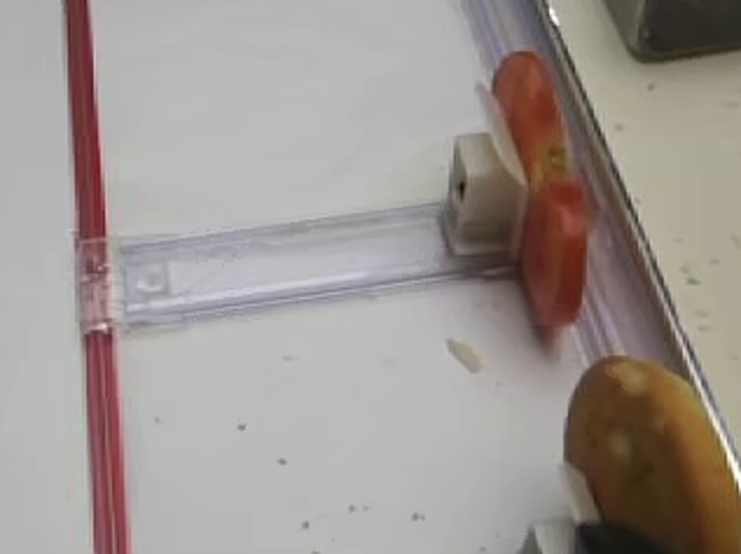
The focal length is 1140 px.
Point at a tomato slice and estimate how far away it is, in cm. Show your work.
Pixel: (557, 227)
Endpoints: (549, 328), (557, 181)
Size in pixels = √((557 − 549)² + (328 − 181)²) = 147 px
True size ≈ 4.6 cm
Distance = focal length × true size ÷ size in pixels = 1140 × 4.6 ÷ 147 = 35.7 cm
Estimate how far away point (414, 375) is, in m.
0.381
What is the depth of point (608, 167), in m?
0.393
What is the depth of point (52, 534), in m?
0.357
